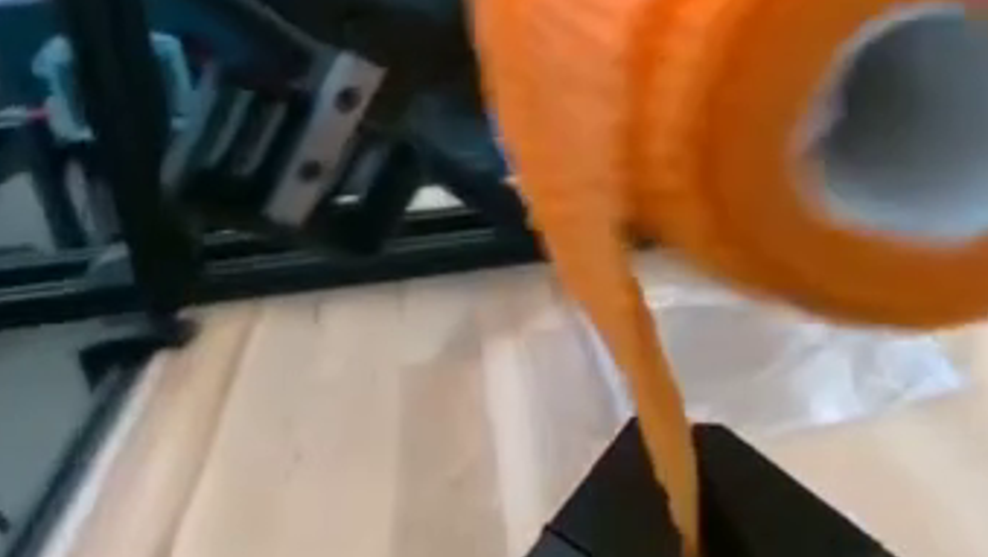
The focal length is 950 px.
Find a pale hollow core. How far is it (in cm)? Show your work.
Location: (925, 121)
Opposite edges: (931, 7), (931, 234)
Size in pixels = 234 − 7 = 227 px
Actual size ≈ 1.7 cm
Distance from the camera = focal length × actual size ÷ size in pixels = 950 × 1.7 ÷ 227 = 7.1 cm
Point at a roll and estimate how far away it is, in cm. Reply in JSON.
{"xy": [794, 56], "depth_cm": 6.9}
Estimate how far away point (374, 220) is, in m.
0.23
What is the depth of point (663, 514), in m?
0.08
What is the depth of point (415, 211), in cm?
63.3
